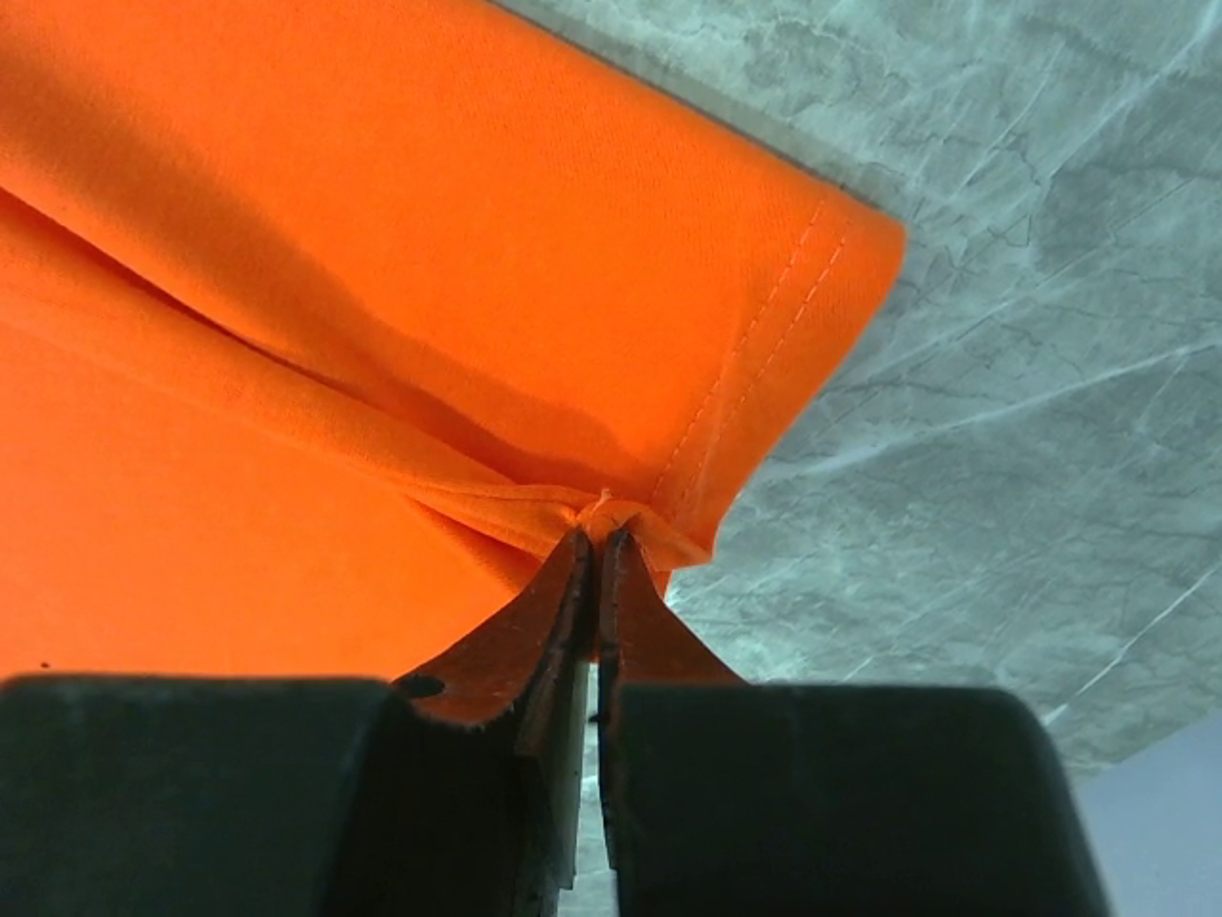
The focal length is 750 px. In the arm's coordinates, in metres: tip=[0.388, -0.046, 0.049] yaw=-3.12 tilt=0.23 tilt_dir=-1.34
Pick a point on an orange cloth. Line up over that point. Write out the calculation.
Orange cloth: at (388, 295)
Where the gripper would land: (609, 463)
Error right in the image ≈ -0.045 m
Error up in the image ≈ 0.039 m
Image right, in the arm's axes = (cos(yaw), sin(yaw)) = (cos(-3.12), sin(-3.12)) = (-1.000, -0.022)
Image up, in the arm's axes = (-sin(yaw), cos(yaw)) = (0.022, -1.000)
Move = error right × image right + error up × image up = -0.045 × (-1.000, -0.022) + 0.039 × (0.022, -1.000) = (0.046, -0.038) m
Target = tip + move = (0.388, -0.046) + (0.046, -0.038) = (0.434, -0.084) m
Length of the move = √(0.046² + (-0.038)²) = 0.060 m
Lined up before moving (within 0.02 m)? 0.060 ≥ 0.02, so no
